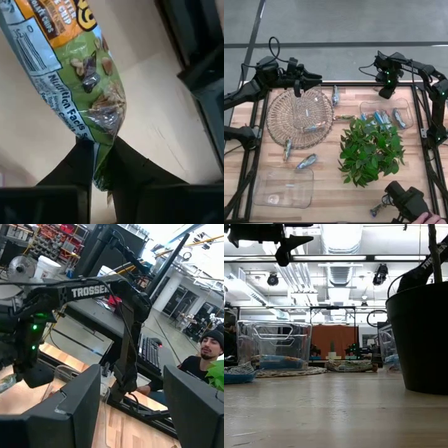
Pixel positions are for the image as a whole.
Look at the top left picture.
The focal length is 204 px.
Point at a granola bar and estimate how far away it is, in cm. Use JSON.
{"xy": [66, 68], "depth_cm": 7.2}
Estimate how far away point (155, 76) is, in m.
0.129
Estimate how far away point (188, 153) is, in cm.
16.5
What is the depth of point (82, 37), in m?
0.071
